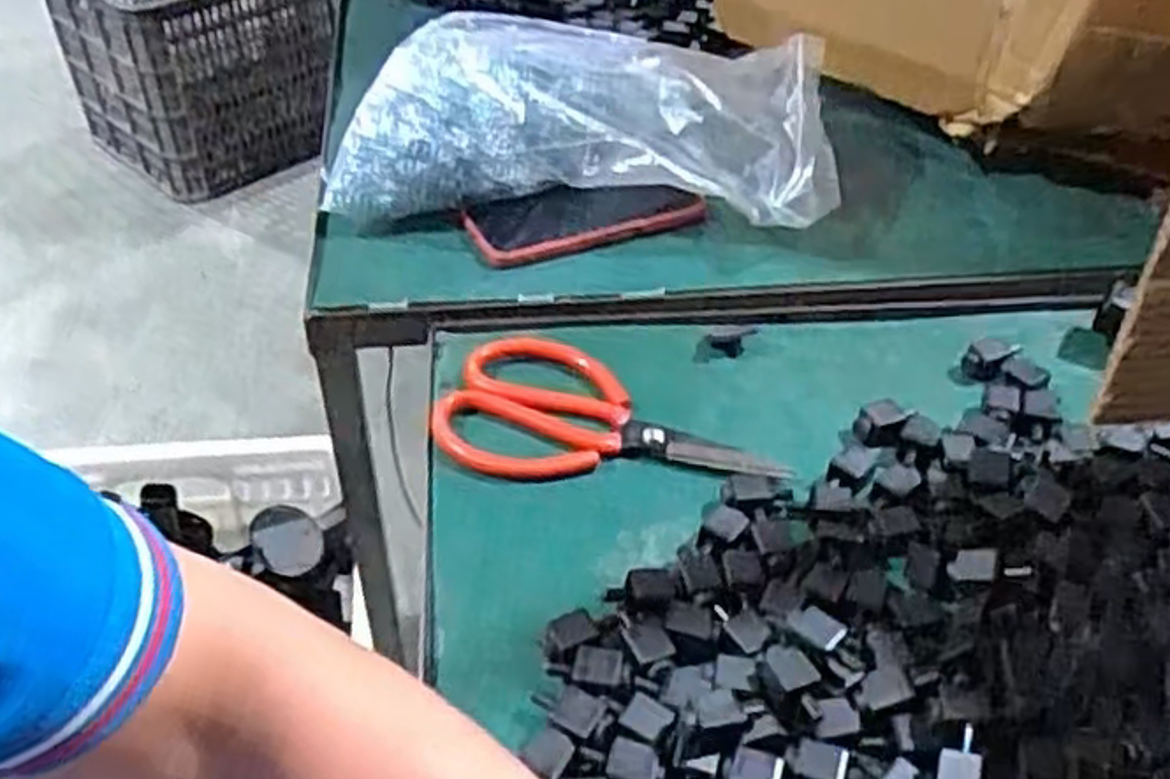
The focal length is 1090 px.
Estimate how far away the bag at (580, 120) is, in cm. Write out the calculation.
Edges: (323, 178), (840, 178)
Real size ≈ 35.7 cm
Size in the image = 840 - 323 = 517 px
Depth = focal length * real size / size in the image = 1090 * 35.7 / 517 = 75.3 cm
